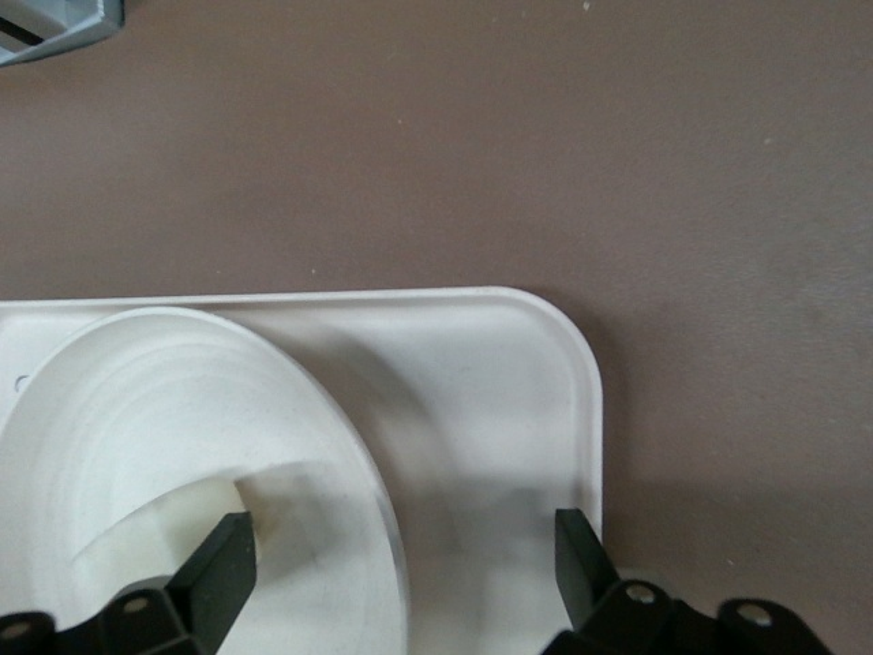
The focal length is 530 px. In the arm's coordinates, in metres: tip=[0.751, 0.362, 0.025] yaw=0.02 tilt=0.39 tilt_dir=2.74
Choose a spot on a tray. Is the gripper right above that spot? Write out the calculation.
Tray: pixel (468, 388)
Spot straight below the gripper: (426, 506)
Error right in the image ≈ 0.017 m
Error up in the image ≈ 0.041 m
Image right, in the arm's axes = (cos(yaw), sin(yaw)) = (cos(0.02), sin(0.02)) = (1.000, 0.020)
Image up, in the arm's axes = (-sin(yaw), cos(yaw)) = (-0.020, 1.000)
Move = error right * image right + error up * image up = 0.017 * (1.000, 0.020) + 0.041 * (-0.020, 1.000) = (0.016, 0.041) m
Target = tip + move = (0.751, 0.362) + (0.016, 0.041) = (0.767, 0.403) m
Length of the move = sqrt(0.016^2 + 0.041^2) = 0.044 m
Lined up (within 0.02 m)? 0.044 >= 0.02, so no
